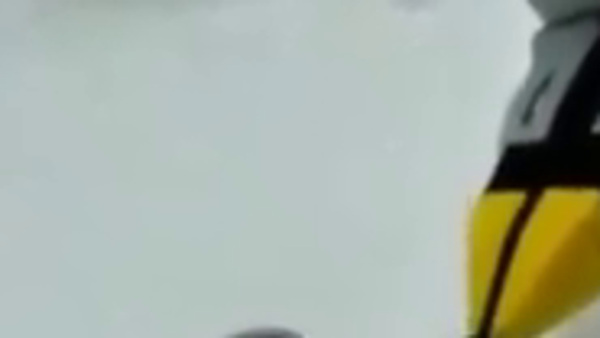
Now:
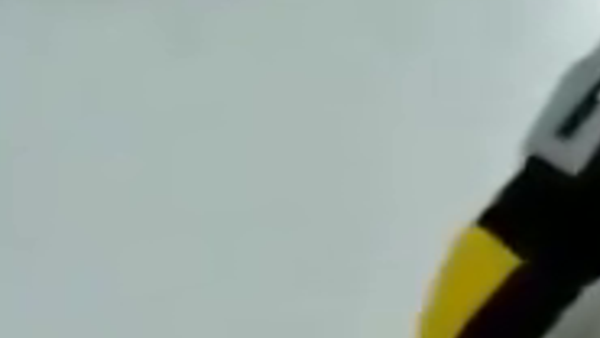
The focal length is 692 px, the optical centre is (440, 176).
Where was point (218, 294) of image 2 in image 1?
[161, 262]
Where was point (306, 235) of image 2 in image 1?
[221, 230]
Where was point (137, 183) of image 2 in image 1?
[115, 193]
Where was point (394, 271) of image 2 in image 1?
[271, 253]
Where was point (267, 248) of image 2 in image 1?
[195, 237]
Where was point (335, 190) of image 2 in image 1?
[245, 203]
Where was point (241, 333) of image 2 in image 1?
[172, 284]
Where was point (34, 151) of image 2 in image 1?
[42, 168]
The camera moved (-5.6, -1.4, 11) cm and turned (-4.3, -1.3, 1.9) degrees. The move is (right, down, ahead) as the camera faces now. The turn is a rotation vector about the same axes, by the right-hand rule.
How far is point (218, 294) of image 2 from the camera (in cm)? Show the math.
In image 1: (161, 262)
Lens distortion: too large to triangulate
Depth by eye: about 19.7 cm
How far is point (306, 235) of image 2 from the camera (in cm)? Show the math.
In image 1: (221, 230)
Lens distortion: too large to triangulate
Depth by eye: about 21.9 cm
